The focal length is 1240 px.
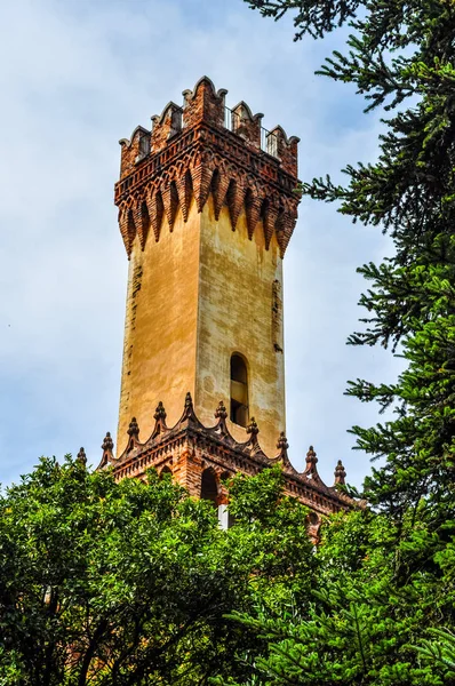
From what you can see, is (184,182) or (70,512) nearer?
(70,512)

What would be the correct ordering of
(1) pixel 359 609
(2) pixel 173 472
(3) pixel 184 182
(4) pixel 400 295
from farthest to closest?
(3) pixel 184 182 > (2) pixel 173 472 > (4) pixel 400 295 > (1) pixel 359 609

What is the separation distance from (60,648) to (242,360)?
17.0 meters

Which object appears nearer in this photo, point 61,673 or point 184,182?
point 61,673

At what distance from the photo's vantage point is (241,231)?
36.8m

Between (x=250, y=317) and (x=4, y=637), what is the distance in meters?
18.9

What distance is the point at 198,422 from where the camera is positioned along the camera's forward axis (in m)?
31.1

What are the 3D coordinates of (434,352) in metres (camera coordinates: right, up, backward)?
(1.96, -0.09, -11.67)

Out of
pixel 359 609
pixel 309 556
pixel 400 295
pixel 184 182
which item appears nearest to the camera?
pixel 359 609

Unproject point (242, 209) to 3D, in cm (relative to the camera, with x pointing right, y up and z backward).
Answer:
(46, 399, -3709)

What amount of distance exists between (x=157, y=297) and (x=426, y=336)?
79.0 feet

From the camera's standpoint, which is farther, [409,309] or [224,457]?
[224,457]

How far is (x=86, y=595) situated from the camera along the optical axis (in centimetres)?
1792

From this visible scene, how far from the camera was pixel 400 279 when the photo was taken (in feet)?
43.4

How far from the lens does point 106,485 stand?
20.5 metres

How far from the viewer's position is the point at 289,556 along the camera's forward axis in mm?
19297

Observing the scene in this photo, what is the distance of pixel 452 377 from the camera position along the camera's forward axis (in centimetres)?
1178

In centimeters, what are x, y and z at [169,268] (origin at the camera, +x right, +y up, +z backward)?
(-167, 216, -3572)

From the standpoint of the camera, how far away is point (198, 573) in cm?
1759

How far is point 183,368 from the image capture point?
32.9m

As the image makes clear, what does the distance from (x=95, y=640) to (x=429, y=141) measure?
8.77 m

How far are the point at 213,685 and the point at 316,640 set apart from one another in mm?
5987

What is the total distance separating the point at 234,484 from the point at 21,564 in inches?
180
